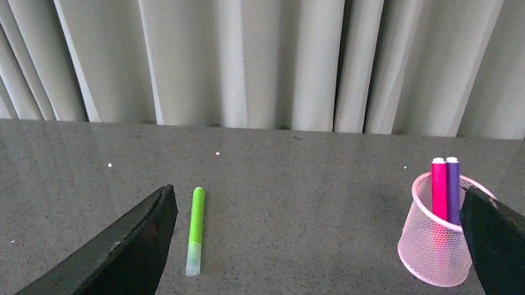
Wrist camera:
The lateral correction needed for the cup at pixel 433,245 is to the right.
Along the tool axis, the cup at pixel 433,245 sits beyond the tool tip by 18 cm.
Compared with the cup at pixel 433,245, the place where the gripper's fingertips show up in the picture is higher.
